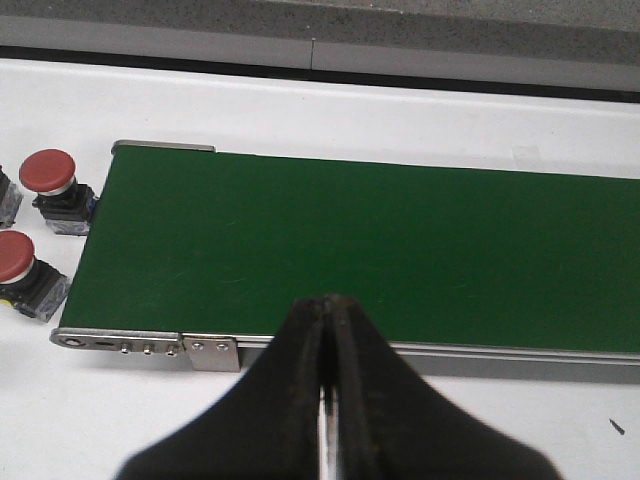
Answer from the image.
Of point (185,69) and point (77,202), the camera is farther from point (185,69).
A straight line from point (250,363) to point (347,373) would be 31 cm long.
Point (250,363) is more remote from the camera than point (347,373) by 29 cm.
